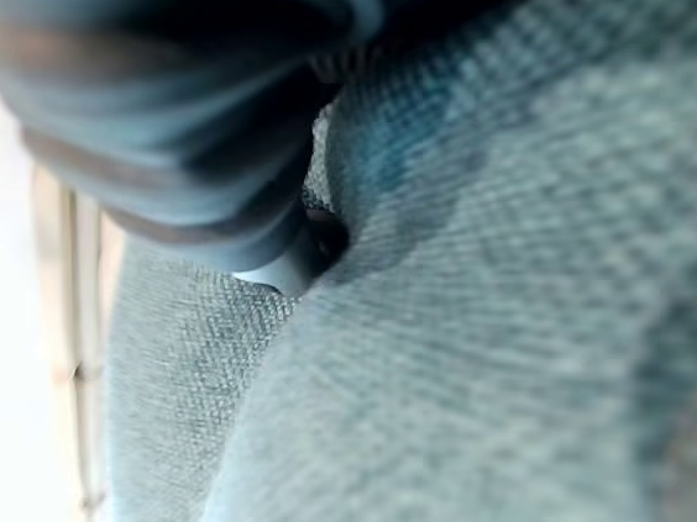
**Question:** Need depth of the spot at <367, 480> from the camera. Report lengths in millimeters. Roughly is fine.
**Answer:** 57 millimeters, roughly.

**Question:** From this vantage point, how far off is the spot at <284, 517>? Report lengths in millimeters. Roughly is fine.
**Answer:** The depth is 67 millimeters.

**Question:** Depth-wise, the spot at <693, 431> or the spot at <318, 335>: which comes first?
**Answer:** That would be the spot at <693, 431>.

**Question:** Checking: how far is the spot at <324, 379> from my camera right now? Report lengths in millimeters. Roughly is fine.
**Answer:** 74 millimeters or so.

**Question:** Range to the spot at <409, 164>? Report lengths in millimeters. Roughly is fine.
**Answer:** 71 millimeters.

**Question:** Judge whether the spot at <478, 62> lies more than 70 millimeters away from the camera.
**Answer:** No

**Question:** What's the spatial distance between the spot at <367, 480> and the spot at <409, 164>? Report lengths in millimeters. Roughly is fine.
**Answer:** 52 millimeters

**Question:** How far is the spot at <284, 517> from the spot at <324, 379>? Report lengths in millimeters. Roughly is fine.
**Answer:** 25 millimeters

